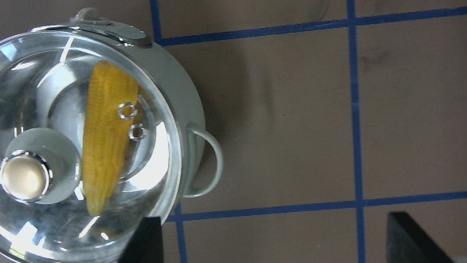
In this image, how far are the gripper's fingertips from the lid at (51,93) in m? Leave out the unit.
0.362
